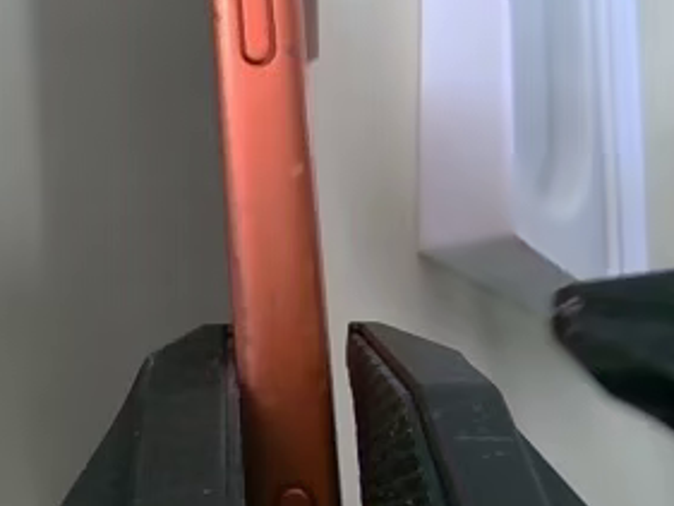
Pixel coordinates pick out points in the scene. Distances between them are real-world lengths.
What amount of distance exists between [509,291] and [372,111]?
0.061 m

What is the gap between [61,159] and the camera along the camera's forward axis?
0.123 m

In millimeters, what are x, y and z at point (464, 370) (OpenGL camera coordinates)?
(11, -10, -84)

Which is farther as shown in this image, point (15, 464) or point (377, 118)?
point (377, 118)

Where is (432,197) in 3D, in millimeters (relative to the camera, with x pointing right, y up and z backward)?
(20, 12, -208)

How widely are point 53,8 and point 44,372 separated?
0.050 m

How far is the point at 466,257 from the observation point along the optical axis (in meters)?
0.211

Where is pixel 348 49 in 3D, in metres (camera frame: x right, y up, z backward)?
(0.002, 0.041, -0.193)

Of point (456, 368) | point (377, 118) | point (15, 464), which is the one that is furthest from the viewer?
point (377, 118)

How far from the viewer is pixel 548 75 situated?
10.85 inches

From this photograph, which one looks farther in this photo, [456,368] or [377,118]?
[377,118]

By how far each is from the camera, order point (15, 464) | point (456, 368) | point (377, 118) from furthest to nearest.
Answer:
1. point (377, 118)
2. point (15, 464)
3. point (456, 368)

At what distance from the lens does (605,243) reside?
0.276m

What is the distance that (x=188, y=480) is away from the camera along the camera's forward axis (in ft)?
0.222

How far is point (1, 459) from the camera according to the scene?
0.108m

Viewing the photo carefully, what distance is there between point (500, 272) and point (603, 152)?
3.18 inches

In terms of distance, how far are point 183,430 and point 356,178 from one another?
120 millimetres

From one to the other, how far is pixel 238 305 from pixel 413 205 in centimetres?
12.2

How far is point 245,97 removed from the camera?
0.284ft

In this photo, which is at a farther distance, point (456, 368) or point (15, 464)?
point (15, 464)

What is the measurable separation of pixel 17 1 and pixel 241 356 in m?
0.064

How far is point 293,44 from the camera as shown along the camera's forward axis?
88 mm

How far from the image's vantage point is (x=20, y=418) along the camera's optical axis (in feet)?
0.365
